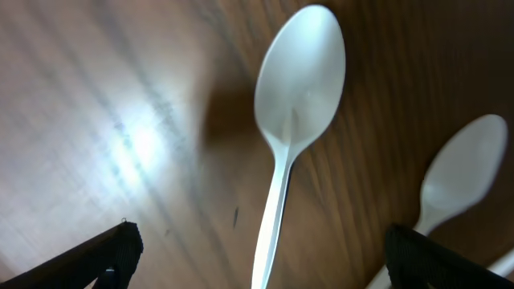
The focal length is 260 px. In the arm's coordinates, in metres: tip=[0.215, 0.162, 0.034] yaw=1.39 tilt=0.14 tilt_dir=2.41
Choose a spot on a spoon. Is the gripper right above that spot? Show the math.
Spoon: at (299, 91)
Where the gripper would land: (250, 177)
Error right in the picture ≈ 0.021 m
Error up in the picture ≈ 0.048 m
Picture right, in the arm's axes = (cos(yaw), sin(yaw)) = (cos(1.39), sin(1.39)) = (0.180, 0.984)
Picture up, in the arm's axes = (-sin(yaw), cos(yaw)) = (-0.984, 0.180)
Move = error right × picture right + error up × picture up = 0.021 × (0.180, 0.984) + 0.048 × (-0.984, 0.180) = (-0.043, 0.029) m
Target = tip + move = (0.215, 0.162) + (-0.043, 0.029) = (0.172, 0.191) m
Distance to move = √((-0.043)² + 0.029²) = 0.052 m
Lined up (within 0.02 m)? 0.052 ≥ 0.02, so no
